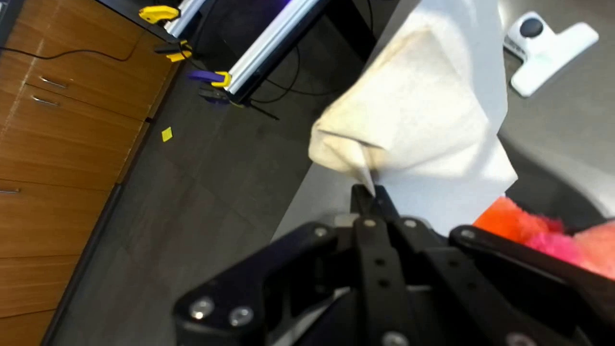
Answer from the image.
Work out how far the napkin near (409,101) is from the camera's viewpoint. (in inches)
about 5.7 inches
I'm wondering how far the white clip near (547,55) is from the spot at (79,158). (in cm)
about 226.8 centimeters
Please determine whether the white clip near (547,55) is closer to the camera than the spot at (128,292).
yes
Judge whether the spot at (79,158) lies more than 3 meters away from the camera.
no
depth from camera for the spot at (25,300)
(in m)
about 2.201 meters
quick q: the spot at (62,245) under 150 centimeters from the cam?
no
